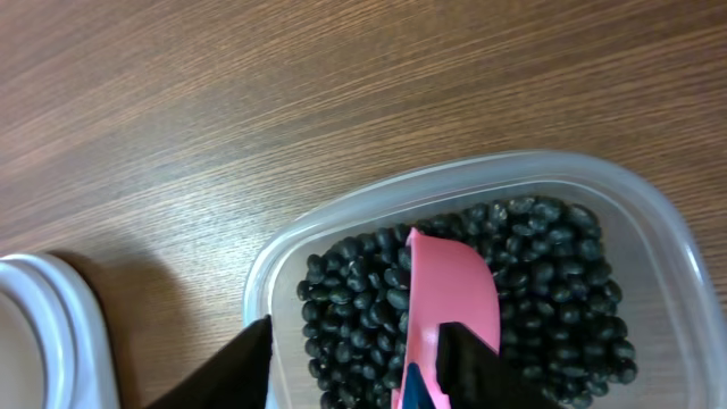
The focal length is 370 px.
The side-to-side move that centers the gripper on the bowl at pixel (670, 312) is 0.143 m to the right.
In the gripper's forward direction, the gap from the tips to the pink scoop measures 0.037 m.
Relative to the gripper, the pink scoop is on the right.
In the pointing direction, the distance still to close between the jaws and the bowl is 0.061 m.
